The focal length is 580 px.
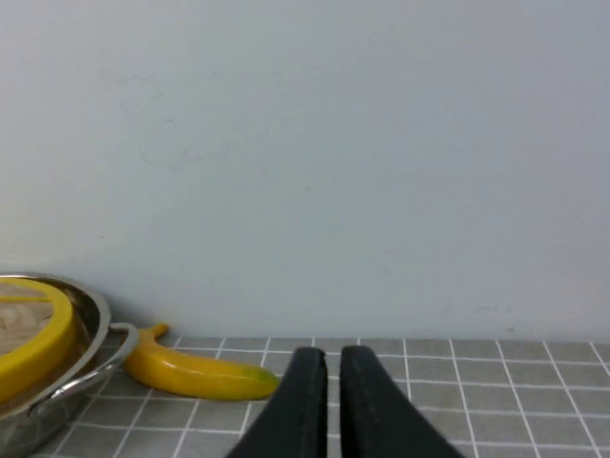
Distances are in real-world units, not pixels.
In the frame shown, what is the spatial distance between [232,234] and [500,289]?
267mm

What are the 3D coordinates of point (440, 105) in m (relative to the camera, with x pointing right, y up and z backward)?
(0.114, 0.105, -0.489)

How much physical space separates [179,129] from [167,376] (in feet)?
0.714

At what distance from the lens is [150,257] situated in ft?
1.902

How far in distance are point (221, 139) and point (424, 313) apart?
263 millimetres

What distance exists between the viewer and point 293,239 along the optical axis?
55.5 centimetres

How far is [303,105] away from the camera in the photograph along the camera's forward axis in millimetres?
500

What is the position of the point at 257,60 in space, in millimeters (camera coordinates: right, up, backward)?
(-40, 141, -488)

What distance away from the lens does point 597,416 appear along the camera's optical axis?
472 millimetres

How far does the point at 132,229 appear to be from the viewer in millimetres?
568

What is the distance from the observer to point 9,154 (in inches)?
21.60

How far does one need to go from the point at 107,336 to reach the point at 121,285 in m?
0.103

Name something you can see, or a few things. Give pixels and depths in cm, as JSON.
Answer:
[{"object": "pot", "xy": [92, 322], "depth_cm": 52.8}]

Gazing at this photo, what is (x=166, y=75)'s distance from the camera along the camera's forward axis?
502 millimetres

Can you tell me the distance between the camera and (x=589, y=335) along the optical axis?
22.62 inches
